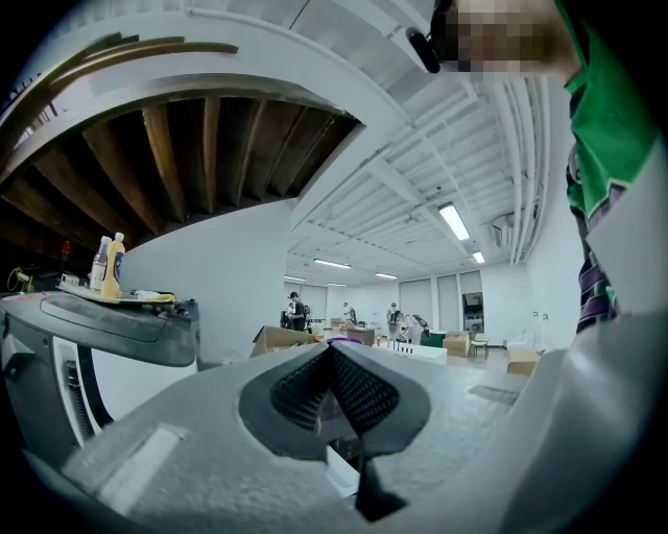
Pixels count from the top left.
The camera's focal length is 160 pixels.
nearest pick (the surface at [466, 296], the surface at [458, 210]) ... surface at [458, 210]
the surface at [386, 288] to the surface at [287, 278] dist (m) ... 3.36
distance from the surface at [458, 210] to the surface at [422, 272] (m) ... 3.11
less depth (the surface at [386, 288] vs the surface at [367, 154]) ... surface at [367, 154]
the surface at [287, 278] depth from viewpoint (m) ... 4.75
